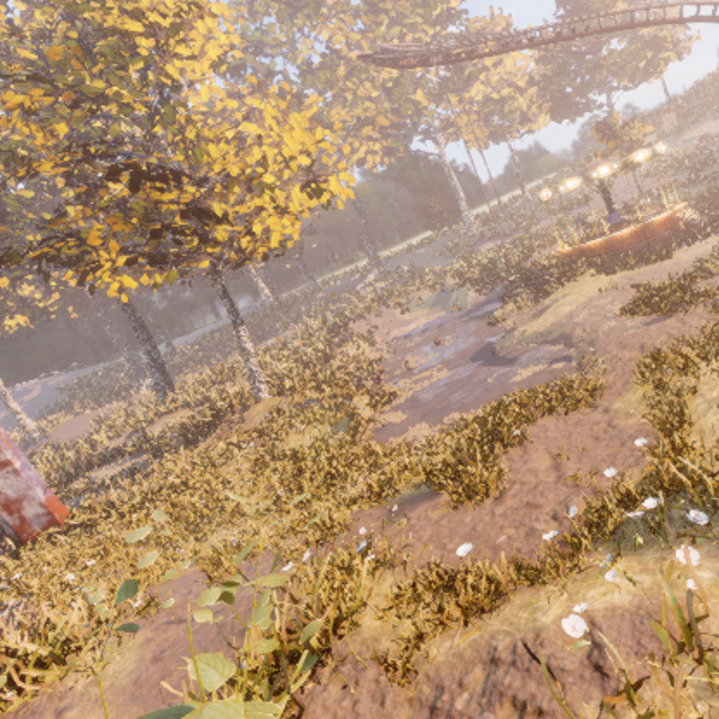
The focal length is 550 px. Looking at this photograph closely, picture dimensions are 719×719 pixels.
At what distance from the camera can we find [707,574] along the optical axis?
19.0ft

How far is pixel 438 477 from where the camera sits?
11.6m

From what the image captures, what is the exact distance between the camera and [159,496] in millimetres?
20494

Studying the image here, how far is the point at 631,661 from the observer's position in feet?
17.3

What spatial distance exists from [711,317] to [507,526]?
9495 millimetres

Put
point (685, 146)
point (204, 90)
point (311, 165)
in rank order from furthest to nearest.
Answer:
point (685, 146), point (204, 90), point (311, 165)

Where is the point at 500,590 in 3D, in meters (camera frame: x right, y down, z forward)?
(1.86, 2.96, 7.19)

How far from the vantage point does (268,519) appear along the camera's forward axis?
594 inches

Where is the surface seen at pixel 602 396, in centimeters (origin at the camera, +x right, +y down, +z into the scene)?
(581, 87, 1256)

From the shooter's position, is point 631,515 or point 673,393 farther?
point 673,393

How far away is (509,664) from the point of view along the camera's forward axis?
20.1 feet

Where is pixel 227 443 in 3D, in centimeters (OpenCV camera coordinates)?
(-512, 328, 2361)

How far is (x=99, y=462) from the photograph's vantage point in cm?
3261

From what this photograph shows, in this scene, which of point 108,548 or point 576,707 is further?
point 108,548

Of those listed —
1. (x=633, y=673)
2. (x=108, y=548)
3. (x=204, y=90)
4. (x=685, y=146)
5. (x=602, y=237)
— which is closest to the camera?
(x=633, y=673)

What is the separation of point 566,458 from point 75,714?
9.23 metres

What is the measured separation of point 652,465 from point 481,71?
61.5 metres

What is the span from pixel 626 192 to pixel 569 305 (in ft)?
110

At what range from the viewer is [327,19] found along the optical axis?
59.2 m

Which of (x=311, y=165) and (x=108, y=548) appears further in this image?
(x=311, y=165)

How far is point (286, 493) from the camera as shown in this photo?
1540 cm

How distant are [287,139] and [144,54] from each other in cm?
555

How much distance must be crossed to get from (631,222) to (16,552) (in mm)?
33391
